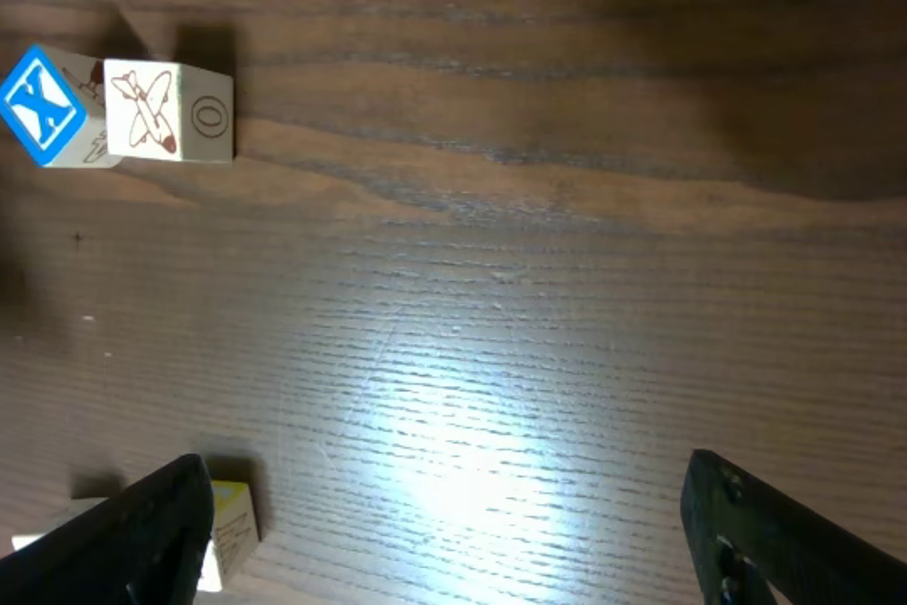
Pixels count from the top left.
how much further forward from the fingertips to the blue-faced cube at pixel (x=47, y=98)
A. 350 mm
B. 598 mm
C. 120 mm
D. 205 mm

C

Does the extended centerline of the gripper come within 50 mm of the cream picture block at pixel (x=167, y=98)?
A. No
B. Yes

A

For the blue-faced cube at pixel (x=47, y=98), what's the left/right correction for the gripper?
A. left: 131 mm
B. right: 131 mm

A

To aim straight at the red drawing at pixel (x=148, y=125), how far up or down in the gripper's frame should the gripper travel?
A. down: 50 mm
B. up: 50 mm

B

